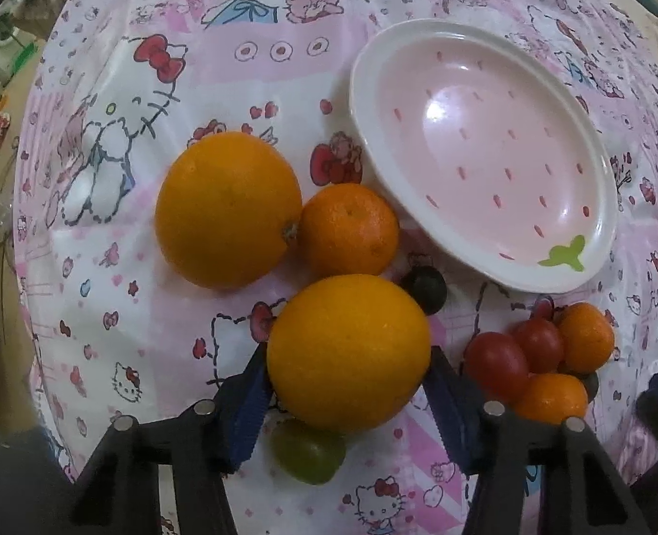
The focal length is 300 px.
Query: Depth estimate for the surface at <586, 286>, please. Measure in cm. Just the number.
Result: 14.1
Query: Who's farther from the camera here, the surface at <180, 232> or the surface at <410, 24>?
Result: surface at <410, 24>
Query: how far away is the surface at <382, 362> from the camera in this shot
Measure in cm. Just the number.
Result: 8.6
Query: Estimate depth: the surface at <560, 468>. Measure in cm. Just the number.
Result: 4.4
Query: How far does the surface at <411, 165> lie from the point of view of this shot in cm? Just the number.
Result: 14.4
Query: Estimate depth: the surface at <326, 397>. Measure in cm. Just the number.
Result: 8.8
